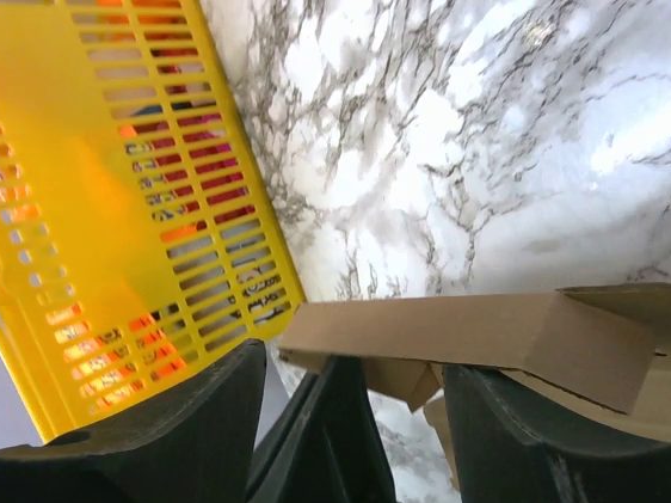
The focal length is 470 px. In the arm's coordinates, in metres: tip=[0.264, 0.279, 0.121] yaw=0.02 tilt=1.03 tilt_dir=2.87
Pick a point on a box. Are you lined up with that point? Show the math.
Box: at (640, 357)
Spot straight below the gripper: (393, 333)
Gap right in the picture ≈ 0.057 m
Gap up in the picture ≈ 0.015 m, ignoring height (the point only appears below the landing spot because of the viewpoint)
Picture right, in the arm's axes = (cos(yaw), sin(yaw)) = (cos(0.02), sin(0.02)) = (1.000, 0.020)
Picture up, in the arm's axes = (-sin(yaw), cos(yaw)) = (-0.020, 1.000)
Move = gap right · picture right + gap up · picture up = 0.057 · (1.000, 0.020) + 0.015 · (-0.020, 1.000) = (0.057, 0.016) m
Target = tip + move = (0.264, 0.279) + (0.057, 0.016) = (0.321, 0.295) m
Length of the move = √(0.057² + 0.016²) = 0.059 m
Lined up (within 0.02 m)? 0.059 ≥ 0.02, so no
